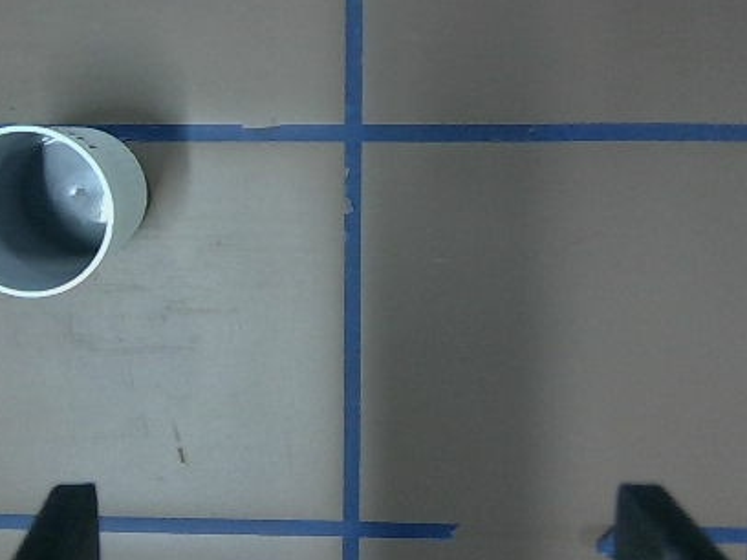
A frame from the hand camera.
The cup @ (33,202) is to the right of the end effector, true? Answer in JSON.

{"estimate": false}

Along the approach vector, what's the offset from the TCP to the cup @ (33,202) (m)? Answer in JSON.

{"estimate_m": 0.343}

